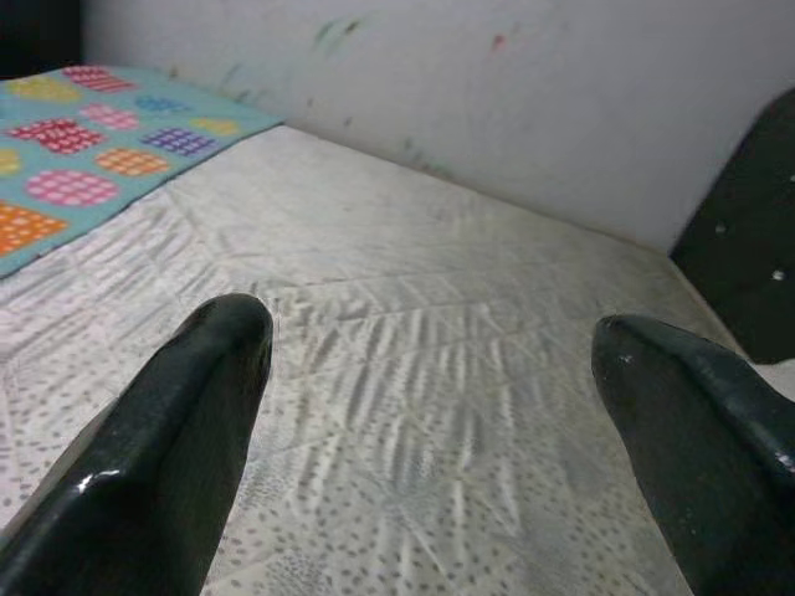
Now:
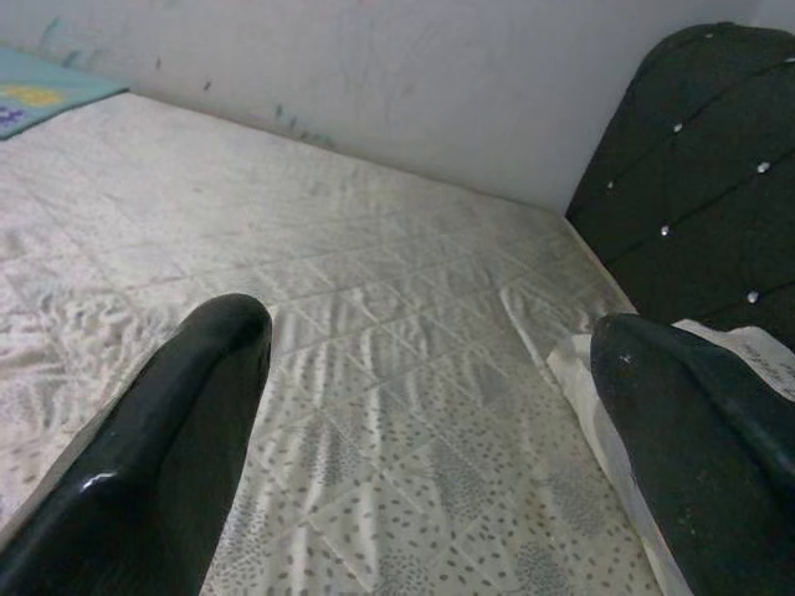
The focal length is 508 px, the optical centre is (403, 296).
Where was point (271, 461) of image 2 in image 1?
[429, 429]
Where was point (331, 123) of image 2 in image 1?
[452, 158]
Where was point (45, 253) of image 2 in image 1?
[246, 251]
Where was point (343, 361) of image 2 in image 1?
[478, 360]
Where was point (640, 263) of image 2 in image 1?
[748, 305]
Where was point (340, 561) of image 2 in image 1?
[490, 512]
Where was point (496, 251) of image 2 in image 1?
[603, 283]
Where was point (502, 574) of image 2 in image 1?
[623, 547]
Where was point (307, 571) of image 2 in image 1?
[465, 514]
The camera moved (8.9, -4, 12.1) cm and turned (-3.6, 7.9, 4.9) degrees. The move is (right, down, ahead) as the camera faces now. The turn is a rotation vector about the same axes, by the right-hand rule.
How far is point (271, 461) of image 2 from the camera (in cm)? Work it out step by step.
In image 1: (429, 429)
Lens distortion: small
Corrected for the turn = (429, 429) rotated by (3.6, -7.9, -4.9) degrees = (369, 396)
Disparity in x = 369 − 271 = 98 px
Pixels from centre = 369 − 403 = -34 px
Depth = (focal length × move right − pixels from centre × move ahead) ÷ disparity = (508 × 8.9 − (-34) × 12.1) ÷ 98 = (4521.2 − (-411.4)) ÷ 98 = 4932.6 ÷ 98 = 50.3 cm
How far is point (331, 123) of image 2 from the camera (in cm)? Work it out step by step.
In image 1: (452, 158)
Lens distortion: small
Corrected for the turn = (452, 158) rotated by (3.6, -7.9, -4.9) degrees = (369, 123)
Disparity in x = 369 − 331 = 38 px
Pixels from centre = 369 − 403 = -34 px
Depth = (focal length × move right − pixels from centre × move ahead) ÷ disparity = (508 × 8.9 − (-34) × 12.1) ÷ 38 = (4521.2 − (-411.4)) ÷ 38 = 4932.6 ÷ 38 = 129.8 cm
